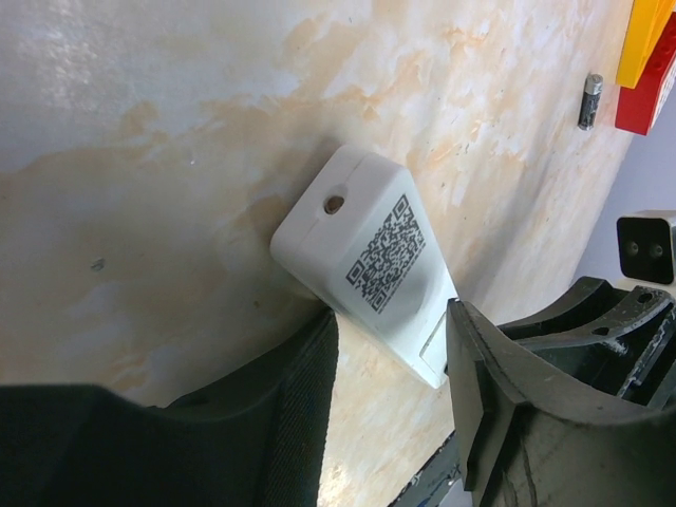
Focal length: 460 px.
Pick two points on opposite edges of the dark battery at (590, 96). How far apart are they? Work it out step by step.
Actual span ≈ 4.1 cm
Endpoints: (584, 129), (595, 74)
Span in the image = √((595 − 584)² + (129 − 74)²) = 56 px
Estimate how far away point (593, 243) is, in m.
0.75
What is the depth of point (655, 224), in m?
0.27
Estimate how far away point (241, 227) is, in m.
0.10
